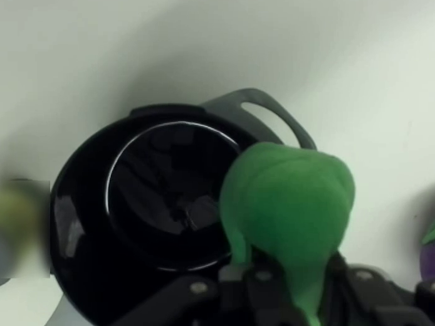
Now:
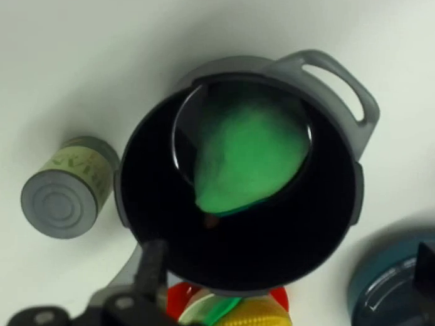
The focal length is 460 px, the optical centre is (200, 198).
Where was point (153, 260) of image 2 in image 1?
on the gripper
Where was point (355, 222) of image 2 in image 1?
hidden
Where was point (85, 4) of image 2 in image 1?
[23, 50]
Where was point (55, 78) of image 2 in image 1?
out of view
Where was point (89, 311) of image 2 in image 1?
on the gripper
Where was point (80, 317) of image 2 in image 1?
on the gripper
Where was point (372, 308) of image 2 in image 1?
out of view
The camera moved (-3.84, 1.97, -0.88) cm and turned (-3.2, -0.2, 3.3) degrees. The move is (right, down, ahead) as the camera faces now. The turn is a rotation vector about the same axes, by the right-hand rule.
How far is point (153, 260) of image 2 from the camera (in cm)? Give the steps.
Same point in image 1: it moves with the camera, so can't triangulate
Estimated depth ≈ 14.0 cm
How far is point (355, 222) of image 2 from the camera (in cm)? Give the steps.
Same point in image 1: hidden, so can't triangulate
Estimated depth ≈ 21.1 cm
